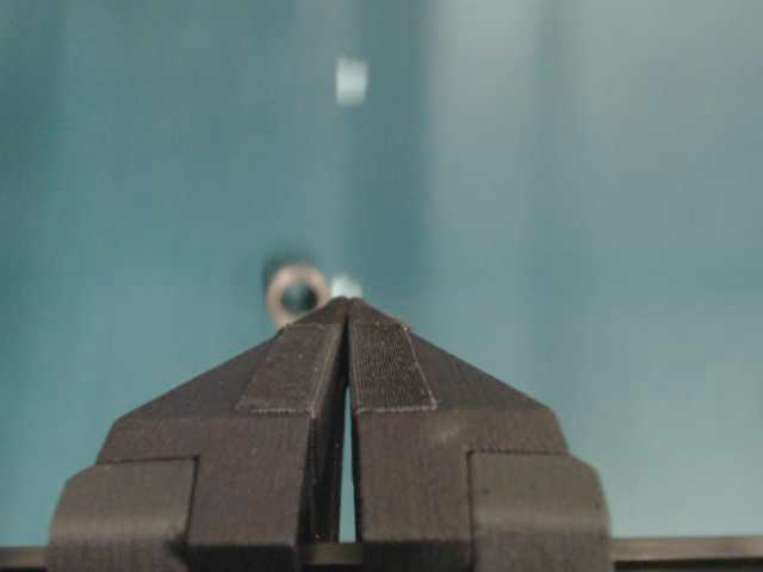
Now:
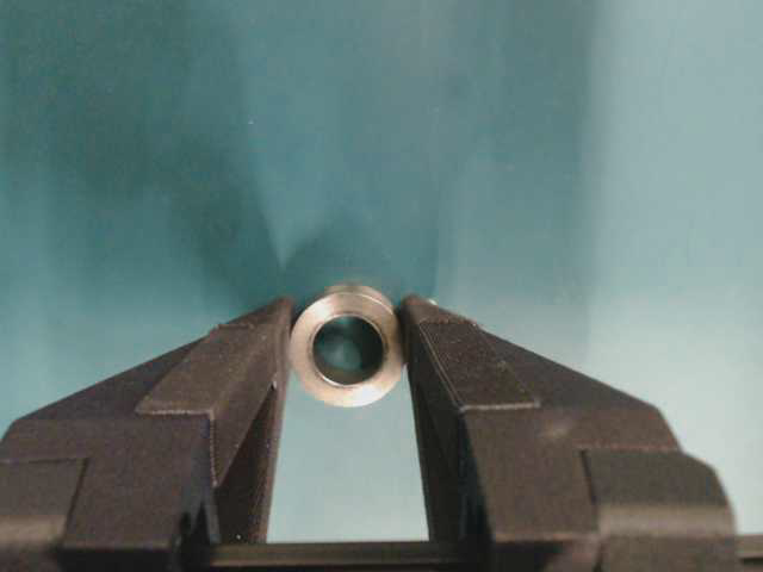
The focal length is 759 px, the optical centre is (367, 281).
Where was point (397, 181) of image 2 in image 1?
[329, 199]
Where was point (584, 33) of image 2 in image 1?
[422, 123]
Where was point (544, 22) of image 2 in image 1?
[401, 118]
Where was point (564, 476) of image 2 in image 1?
on the gripper
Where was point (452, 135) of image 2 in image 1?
[357, 175]
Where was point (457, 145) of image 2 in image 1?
[360, 180]
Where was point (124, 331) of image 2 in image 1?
[176, 285]
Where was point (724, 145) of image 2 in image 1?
[501, 179]
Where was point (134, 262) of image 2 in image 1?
[184, 245]
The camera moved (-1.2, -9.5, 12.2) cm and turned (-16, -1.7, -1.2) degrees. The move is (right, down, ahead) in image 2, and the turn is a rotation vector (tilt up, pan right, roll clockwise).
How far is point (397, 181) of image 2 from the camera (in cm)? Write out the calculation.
Same point in image 1: (329, 199)
Lens distortion: small
With the camera's turn undone = (329, 199) rotated by (16, 1.7, 1.2) degrees = (354, -29)
Parallax in y = -29 - 181 = -210 px
Pixels from centre = -29 - 281 = -310 px
Depth = (focal length × move down - pixels from centre × move ahead) / parallax = (759 × (-9.5) - (-310) × 12.2) / (-210) = (-7210.5 - (-3782)) / (-210) = -3428.5 / (-210) = 16.3 cm
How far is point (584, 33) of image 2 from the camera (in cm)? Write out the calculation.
Same point in image 1: (422, 123)
Lens distortion: small
With the camera's turn undone = (422, 123) rotated by (16, 1.7, 1.2) degrees = (458, -118)
Parallax in y = -118 - 33 = -151 px
Pixels from centre = -118 - 281 = -399 px
Depth = (focal length × move down - pixels from centre × move ahead) / parallax = (759 × (-9.5) - (-399) × 12.2) / (-151) = (-7210.5 - (-4867.8)) / (-151) = -2342.7 / (-151) = 15.5 cm
